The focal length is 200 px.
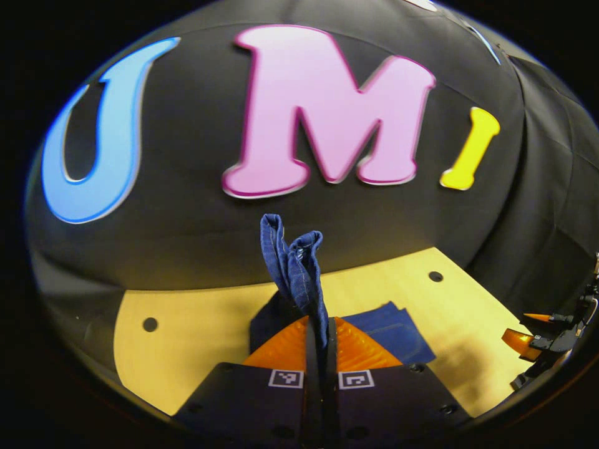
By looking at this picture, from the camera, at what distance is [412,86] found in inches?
8.56

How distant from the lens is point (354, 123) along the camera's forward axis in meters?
0.258

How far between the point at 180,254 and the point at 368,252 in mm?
446

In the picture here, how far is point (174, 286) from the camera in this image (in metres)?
0.424

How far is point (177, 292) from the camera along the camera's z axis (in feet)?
1.463

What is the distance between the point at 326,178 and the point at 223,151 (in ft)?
0.561

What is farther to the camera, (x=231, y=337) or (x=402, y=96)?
(x=231, y=337)

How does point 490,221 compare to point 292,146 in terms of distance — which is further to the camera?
point 490,221

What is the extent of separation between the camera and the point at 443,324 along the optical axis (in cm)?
32.0

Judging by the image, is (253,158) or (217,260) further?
(217,260)

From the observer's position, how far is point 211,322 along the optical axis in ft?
1.237

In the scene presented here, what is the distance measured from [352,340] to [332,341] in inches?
0.47

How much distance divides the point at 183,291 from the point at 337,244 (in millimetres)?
436

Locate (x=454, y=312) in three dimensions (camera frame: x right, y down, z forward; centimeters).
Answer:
(38.1, 25.5, 34.1)

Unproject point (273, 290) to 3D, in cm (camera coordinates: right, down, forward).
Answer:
(-6.9, 18.8, 47.9)

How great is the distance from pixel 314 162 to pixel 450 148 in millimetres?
316

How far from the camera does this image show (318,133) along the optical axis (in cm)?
26.0

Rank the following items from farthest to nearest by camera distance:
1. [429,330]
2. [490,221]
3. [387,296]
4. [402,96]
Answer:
1. [490,221]
2. [387,296]
3. [429,330]
4. [402,96]

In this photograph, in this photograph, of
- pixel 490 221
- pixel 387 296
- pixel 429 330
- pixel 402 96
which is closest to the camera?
pixel 402 96

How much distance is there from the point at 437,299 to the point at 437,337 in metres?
0.135

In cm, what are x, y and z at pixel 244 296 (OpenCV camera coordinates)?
(-14.1, 20.2, 45.7)

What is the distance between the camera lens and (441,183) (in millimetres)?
386

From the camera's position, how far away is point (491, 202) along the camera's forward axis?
51.0 centimetres
